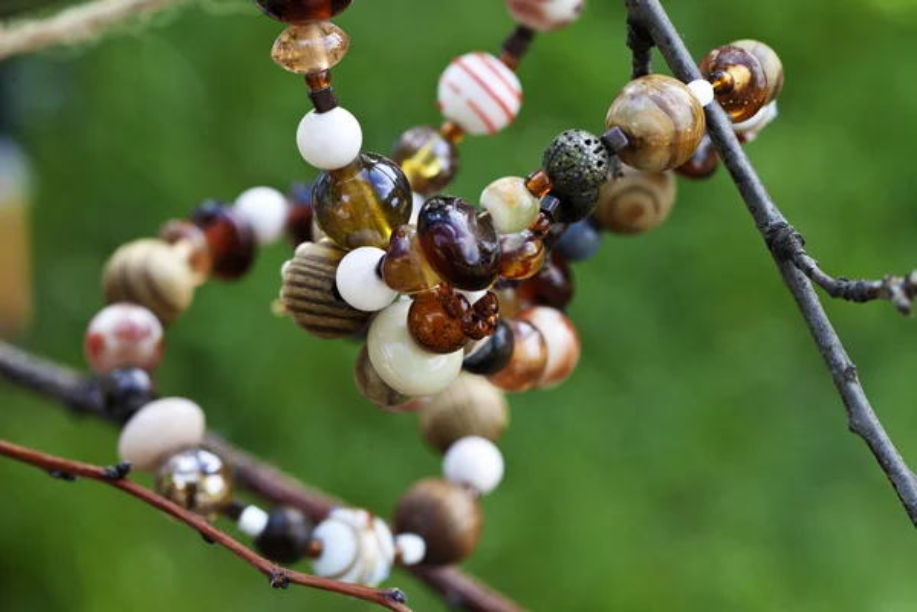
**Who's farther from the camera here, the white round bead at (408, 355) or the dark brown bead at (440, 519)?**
The dark brown bead

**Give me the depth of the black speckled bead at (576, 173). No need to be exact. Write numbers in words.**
Two hundred twenty-eight millimetres

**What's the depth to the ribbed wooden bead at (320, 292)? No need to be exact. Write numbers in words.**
Two hundred forty-one millimetres

